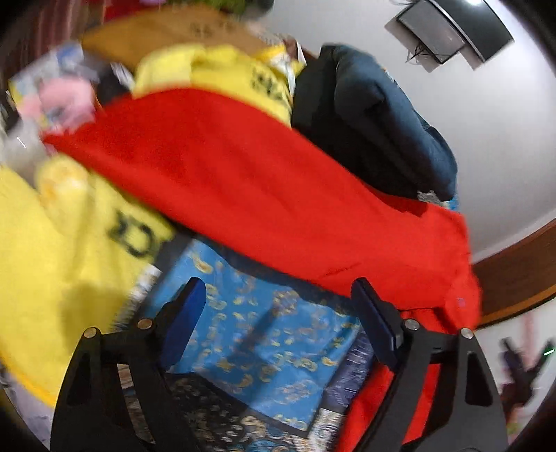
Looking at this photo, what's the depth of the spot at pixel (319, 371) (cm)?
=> 15.0 cm
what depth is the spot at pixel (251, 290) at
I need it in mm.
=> 145 mm
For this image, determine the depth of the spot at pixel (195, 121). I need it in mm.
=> 141 mm
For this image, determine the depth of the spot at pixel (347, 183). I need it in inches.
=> 8.4 in
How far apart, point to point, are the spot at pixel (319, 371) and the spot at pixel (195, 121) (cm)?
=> 22.9 cm
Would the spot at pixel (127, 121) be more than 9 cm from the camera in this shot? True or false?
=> True
